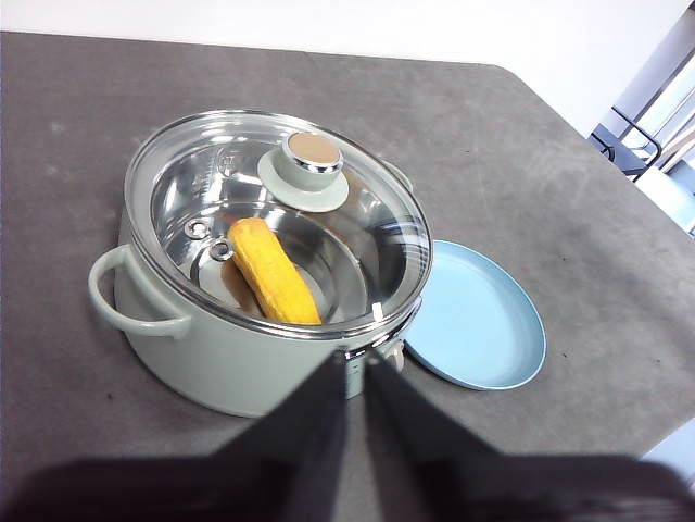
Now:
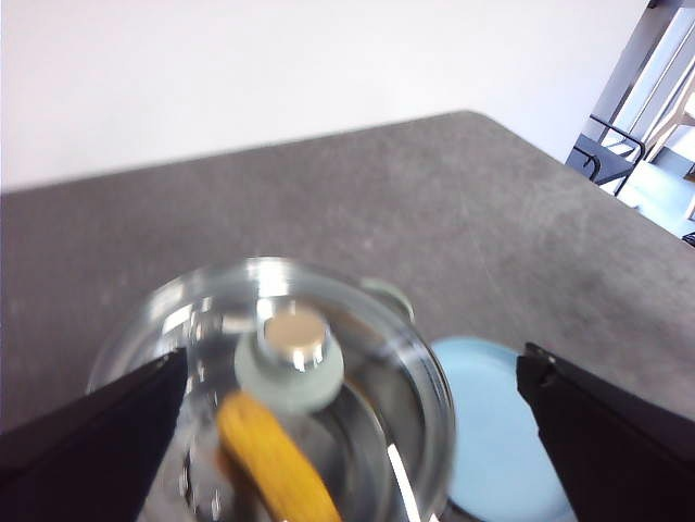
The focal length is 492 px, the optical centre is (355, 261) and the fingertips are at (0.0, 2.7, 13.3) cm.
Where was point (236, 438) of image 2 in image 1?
[244, 246]
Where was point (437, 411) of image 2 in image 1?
[417, 255]
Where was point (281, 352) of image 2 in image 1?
[300, 158]
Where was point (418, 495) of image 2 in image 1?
[385, 307]
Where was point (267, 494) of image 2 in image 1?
[263, 291]
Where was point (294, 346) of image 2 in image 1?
[311, 161]
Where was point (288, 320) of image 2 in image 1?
[310, 137]
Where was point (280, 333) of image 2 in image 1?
[302, 147]
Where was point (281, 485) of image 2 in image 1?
[276, 286]
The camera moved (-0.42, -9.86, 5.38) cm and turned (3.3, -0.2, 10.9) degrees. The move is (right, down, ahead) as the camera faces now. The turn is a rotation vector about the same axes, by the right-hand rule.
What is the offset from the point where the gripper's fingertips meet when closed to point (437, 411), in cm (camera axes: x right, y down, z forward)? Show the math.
Match in image 1: (417, 255)
Lens distortion: small
With the camera's turn undone = (417, 255) rotated by (-3.3, 0.2, -10.9) degrees = (419, 271)
Disparity in y = 271 - 411 = -140 px
Pixels from centre = 271 - 261 = 10 px
Depth = (focal length * move down - pixels from centre * move ahead) / disparity = (492 * (-9.86) - 10 * 5.38) / (-140) = (-4851.12 - 53.8) / (-140) = -4904.92 / (-140) = 35.0 cm
Right of the camera = (x - centre x) * depth / focal length = (437 - 355) * 35.0 / 492 = 5.8 cm
Down from the camera = (y - centre y) * depth / focal length = (411 - 261) * 35.0 / 492 = 10.7 cm
Offset = (right, down, depth) - fingertips = (5.8, 10.7, 35.0) - (0.0, 2.7, 13.3) = (5.8, 8.0, 21.7) cm
Between the fingers? no
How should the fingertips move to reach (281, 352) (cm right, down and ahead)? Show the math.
Match in image 1: (300, 158)
Lens distortion: small
With the camera's turn undone = (300, 158) rotated by (-3.3, 0.2, -10.9) degrees = (287, 199)
Disparity in y = 199 - 352 = -153 px
Pixels from centre = 199 - 261 = -62 px
Depth = (focal length * move down - pixels from centre * move ahead) / disparity = (492 * (-9.86) - (-62) * 5.38) / (-153) = (-4851.12 - (-333.56)) / (-153) = -4517.56 / (-153) = 29.5 cm
Right of the camera = (x - centre x) * depth / focal length = (281 - 355) * 29.5 / 492 = -4.4 cm
Down from the camera = (y - centre y) * depth / focal length = (352 - 261) * 29.5 / 492 = 5.5 cm
Offset = (right, down, depth) - fingertips = (-4.4, 5.5, 29.5) - (0.0, 2.7, 13.3) = (-4.4, 2.8, 16.2) cm
Between the fingers? no
